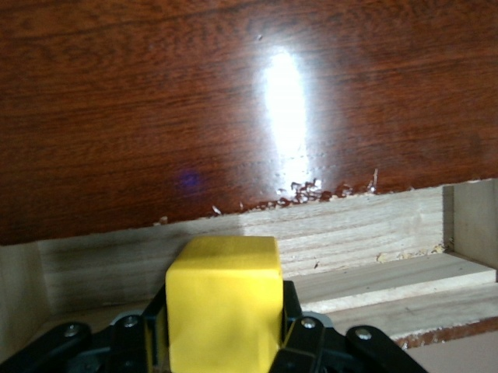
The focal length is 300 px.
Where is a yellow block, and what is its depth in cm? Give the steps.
Pixel: (223, 281)
Endpoints: (166, 304), (282, 304)
Size in pixels = 282 − 166 = 116 px
Real size ≈ 5.0 cm
Distance from the camera = focal length × real size / size in pixels = 300 × 5.0 / 116 = 12.9 cm
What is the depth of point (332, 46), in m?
0.119
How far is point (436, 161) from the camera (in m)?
0.129
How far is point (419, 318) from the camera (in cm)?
16.9
